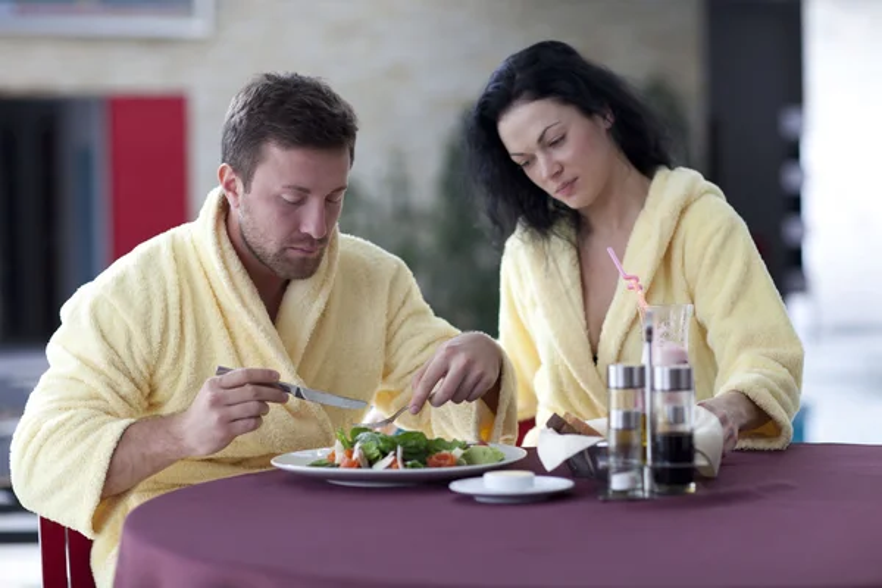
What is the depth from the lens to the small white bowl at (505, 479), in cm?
205.7
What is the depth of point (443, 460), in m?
2.214
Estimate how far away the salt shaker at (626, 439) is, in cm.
205.7
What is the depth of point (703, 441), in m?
2.140
